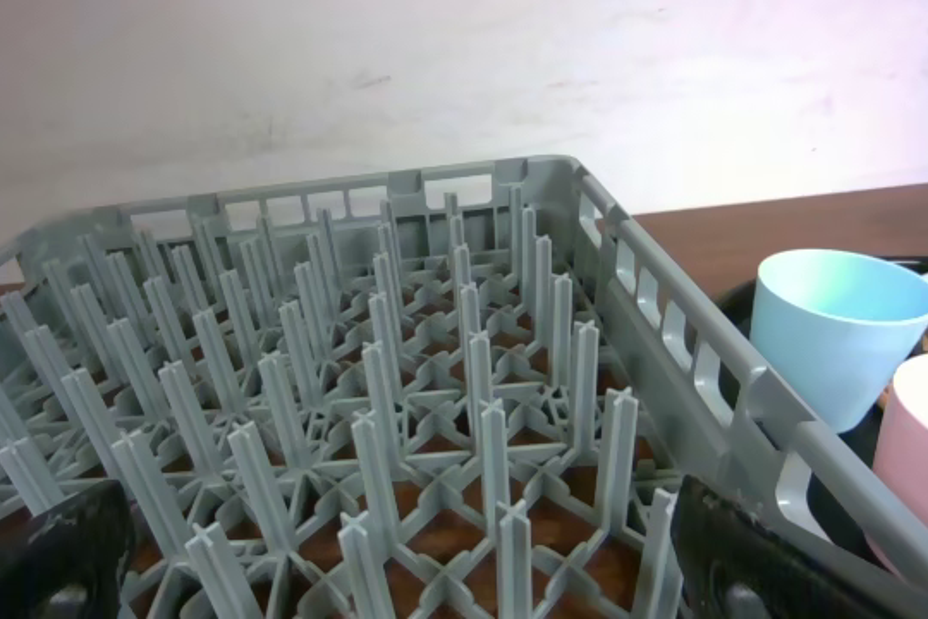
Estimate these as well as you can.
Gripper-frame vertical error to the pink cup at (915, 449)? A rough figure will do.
down by 64 mm

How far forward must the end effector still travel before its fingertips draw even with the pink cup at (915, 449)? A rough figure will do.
around 92 mm

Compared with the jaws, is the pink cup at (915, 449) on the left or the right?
right

